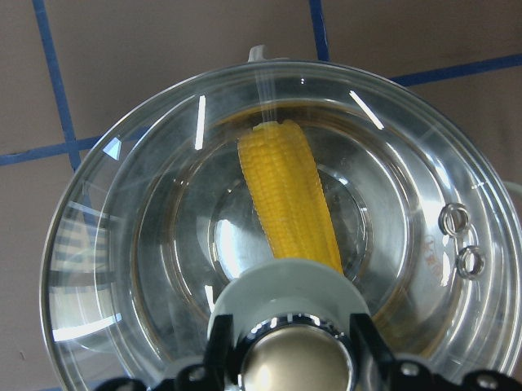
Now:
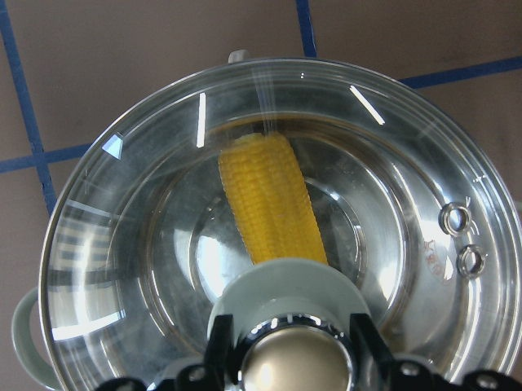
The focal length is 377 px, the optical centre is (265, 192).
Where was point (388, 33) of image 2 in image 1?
[395, 32]
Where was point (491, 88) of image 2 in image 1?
[492, 83]
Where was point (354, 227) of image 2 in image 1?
[361, 210]
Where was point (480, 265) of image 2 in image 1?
moved
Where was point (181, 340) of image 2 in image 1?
[201, 311]
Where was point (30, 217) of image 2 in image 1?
hidden
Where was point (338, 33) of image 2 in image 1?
[348, 32]
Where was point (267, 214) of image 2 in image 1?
[281, 194]
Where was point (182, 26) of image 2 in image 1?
[204, 25]
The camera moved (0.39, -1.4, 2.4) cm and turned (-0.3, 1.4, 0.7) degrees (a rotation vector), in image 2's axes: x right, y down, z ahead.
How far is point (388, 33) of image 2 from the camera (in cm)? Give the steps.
In image 1: (395, 32)
Lens distortion: small
With the camera's turn undone = (395, 32) rotated by (0.3, -1.4, -0.7) degrees = (383, 29)
Parallax in x = 383 − 388 = -5 px, too small to triangulate
Estimated depth ≈ 30.8 cm
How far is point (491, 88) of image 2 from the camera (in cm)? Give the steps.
In image 1: (492, 83)
Lens distortion: small
With the camera's turn undone = (492, 83) rotated by (0.3, -1.4, -0.7) degrees = (479, 80)
Parallax in x = 479 − 491 = -12 px
Pixels from centre = 479 − 265 = 214 px
Depth = (focal length × move right − pixels from centre × move ahead) / parallax = (377 × 0.39 − 214 × 2.4) / (-12) = (147.03 − 513.6) / (-12) = -366.57 / (-12) = 30.5 cm
